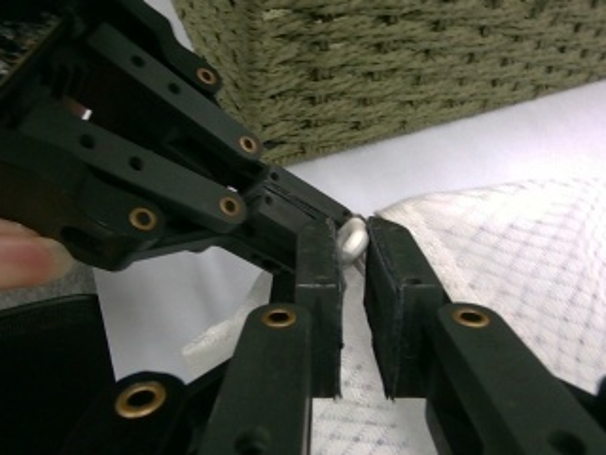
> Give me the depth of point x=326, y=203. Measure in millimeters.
It's 125 millimeters away.
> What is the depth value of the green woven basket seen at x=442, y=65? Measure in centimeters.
19.4 centimeters or so.
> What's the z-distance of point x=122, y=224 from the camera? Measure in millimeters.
Around 71 millimeters.
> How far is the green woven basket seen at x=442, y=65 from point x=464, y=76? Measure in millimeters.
Looks like 22 millimeters.
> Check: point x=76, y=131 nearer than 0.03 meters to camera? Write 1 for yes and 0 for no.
0
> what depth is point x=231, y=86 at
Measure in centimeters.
Approximately 18.7 centimeters.
